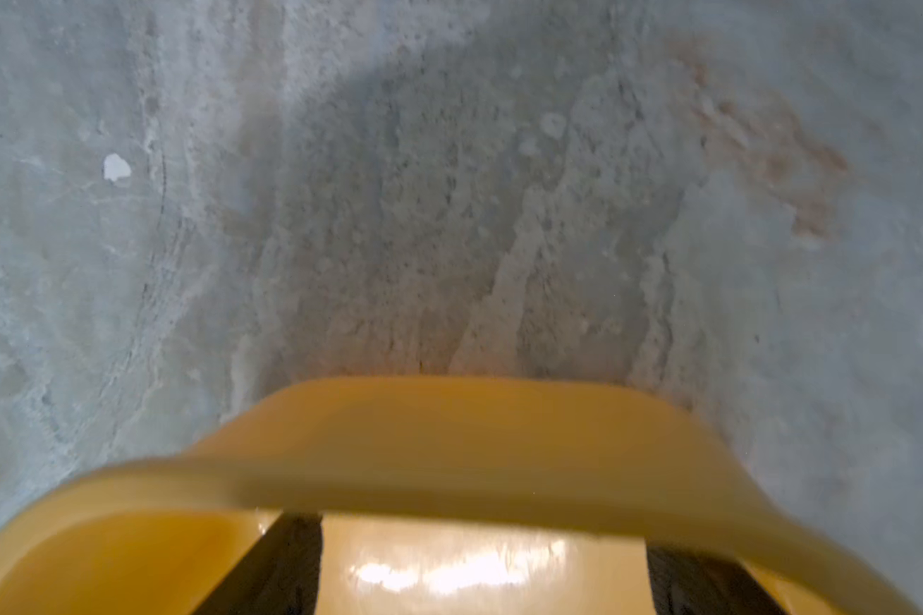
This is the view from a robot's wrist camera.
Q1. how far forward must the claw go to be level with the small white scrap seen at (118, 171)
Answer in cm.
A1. 7

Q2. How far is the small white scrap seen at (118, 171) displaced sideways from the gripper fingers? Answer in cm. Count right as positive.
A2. -10

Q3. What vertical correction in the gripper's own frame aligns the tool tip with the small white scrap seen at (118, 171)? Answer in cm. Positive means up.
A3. 5

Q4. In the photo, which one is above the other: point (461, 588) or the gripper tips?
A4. the gripper tips

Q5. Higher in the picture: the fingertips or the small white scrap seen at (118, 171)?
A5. the small white scrap seen at (118, 171)

